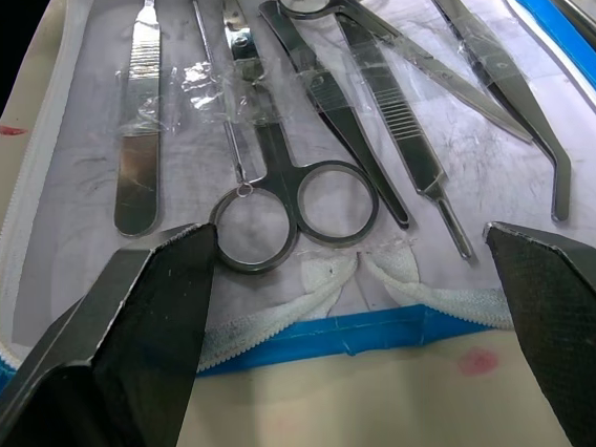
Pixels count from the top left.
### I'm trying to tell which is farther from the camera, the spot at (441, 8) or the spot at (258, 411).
the spot at (441, 8)

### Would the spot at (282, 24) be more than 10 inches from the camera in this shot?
no

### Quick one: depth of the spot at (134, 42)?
around 5.7 inches

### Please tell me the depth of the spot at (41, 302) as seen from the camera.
around 3.6 inches

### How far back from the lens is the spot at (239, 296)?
around 3.8 inches

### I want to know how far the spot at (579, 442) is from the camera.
around 2.8 inches

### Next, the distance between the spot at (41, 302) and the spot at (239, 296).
around 1.7 inches

